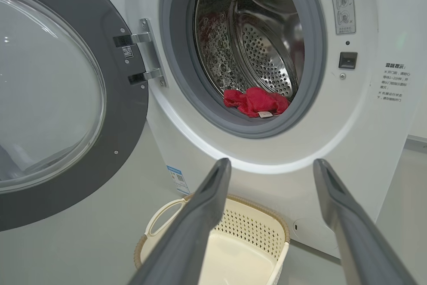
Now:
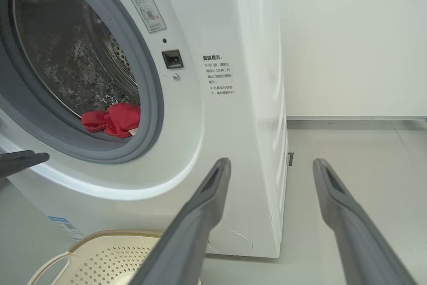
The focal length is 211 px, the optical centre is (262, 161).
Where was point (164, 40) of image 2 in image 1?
[347, 42]
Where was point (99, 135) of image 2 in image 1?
[232, 110]
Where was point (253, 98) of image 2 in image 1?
[414, 109]
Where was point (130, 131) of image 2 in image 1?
[259, 112]
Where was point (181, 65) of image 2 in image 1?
[353, 67]
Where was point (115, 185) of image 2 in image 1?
[236, 156]
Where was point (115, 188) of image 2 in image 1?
[234, 158]
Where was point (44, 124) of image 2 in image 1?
[195, 91]
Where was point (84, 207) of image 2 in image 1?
[201, 166]
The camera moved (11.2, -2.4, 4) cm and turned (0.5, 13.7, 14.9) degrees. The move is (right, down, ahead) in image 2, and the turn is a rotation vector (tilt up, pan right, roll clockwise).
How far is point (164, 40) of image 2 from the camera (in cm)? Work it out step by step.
Match in image 1: (347, 42)
Lens distortion: small
Corrected for the turn = (347, 42) rotated by (-0.5, -13.7, -14.9) degrees = (262, 39)
Shift in x = 262 - 164 = 98 px
Pixels from centre = 262 - 262 = 0 px
Depth = (focal length * move right - pixels from centre * move ahead) / shift = (211 * 11.2 - 0 * 4) / 98 = (2363.2 - 0) / 98 = 2363.2 / 98 = 24.1 cm
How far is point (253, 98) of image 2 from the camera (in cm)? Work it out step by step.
Match in image 1: (414, 109)
Lens distortion: small
Corrected for the turn = (414, 109) rotated by (-0.5, -13.7, -14.9) degrees = (333, 90)
Shift in x = 333 - 253 = 80 px
Pixels from centre = 333 - 262 = 71 px
Depth = (focal length * move right - pixels from centre * move ahead) / shift = (211 * 11.2 - 71 * 4) / 80 = (2363.2 - 284) / 80 = 2079.2 / 80 = 26.0 cm
